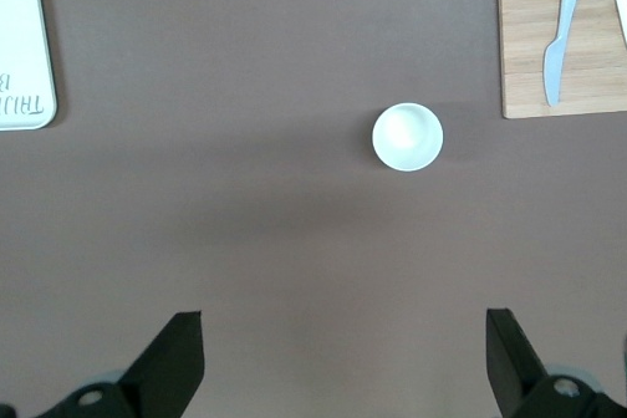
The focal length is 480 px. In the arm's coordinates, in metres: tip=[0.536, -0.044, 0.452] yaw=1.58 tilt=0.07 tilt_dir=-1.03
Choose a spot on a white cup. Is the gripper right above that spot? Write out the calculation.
White cup: at (407, 133)
Where the gripper would land: (383, 143)
Offset right in the image ≈ 0.028 m
Offset up in the image ≈ 0.008 m
Image right, in the arm's axes = (cos(yaw), sin(yaw)) = (cos(1.58), sin(1.58)) = (-0.009, 1.000)
Image up, in the arm's axes = (-sin(yaw), cos(yaw)) = (-1.000, -0.009)
Move = offset right × image right + offset up × image up = 0.028 × (-0.009, 1.000) + 0.008 × (-1.000, -0.009) = (-0.008, 0.028) m
New position = tip + move = (0.536, -0.044) + (-0.008, 0.028) = (0.528, -0.016) m
Length of the move = √((-0.008)² + 0.028²) = 0.029 m
Lined up (within 0.02 m)? 0.029 ≥ 0.02, so no
